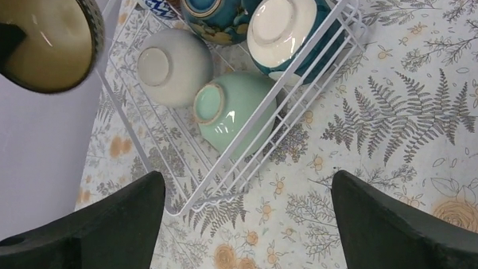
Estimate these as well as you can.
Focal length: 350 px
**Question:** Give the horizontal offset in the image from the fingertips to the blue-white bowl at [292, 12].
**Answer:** Approximately 4.5 centimeters to the right.

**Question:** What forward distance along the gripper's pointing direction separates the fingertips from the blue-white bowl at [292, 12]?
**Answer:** Looks like 24.8 centimeters.

